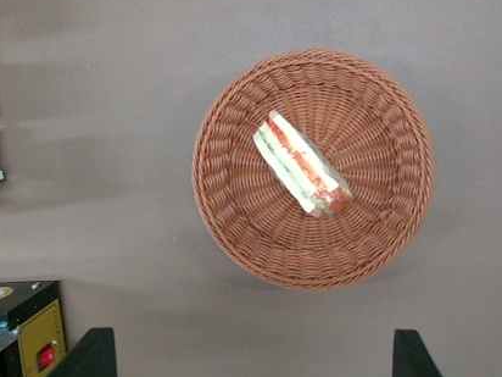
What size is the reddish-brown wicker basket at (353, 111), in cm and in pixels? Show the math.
True size ≈ 29.2 cm
Edge pixels: (228, 254), (398, 84)
Size in pixels = √((398 - 228)² + (254 - 84)²) = 240 px
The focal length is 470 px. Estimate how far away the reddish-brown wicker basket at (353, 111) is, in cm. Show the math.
Distance from the camera = focal length × true size / size in pixels = 470 × 29.2 / 240 = 57.2 cm
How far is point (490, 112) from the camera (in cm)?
61.3
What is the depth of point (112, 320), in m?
0.668
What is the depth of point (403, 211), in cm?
59.2
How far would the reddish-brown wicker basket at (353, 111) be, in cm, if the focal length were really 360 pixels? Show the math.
Distance from the camera = focal length × true size / size in pixels = 360 × 29.2 / 240 = 43.8 cm
